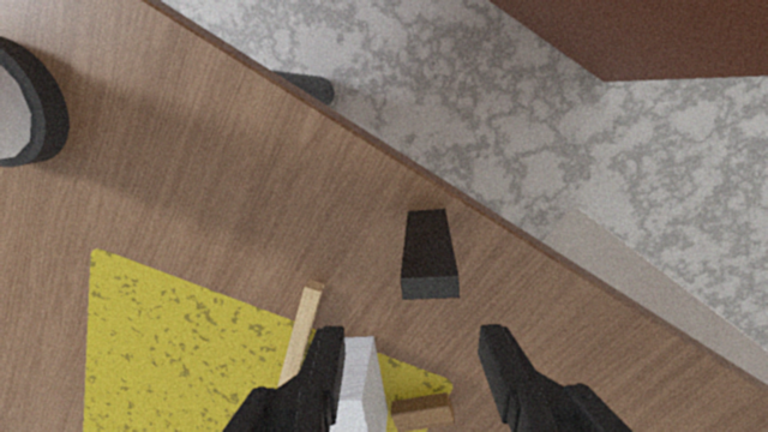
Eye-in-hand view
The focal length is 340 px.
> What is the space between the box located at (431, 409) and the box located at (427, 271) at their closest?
162 mm
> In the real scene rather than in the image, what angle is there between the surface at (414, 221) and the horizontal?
90°
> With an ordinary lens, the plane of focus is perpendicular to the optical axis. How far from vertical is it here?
69°
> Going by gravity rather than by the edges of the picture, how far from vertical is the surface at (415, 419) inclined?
90°
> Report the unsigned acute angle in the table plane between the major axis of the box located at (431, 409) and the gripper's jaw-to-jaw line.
18°
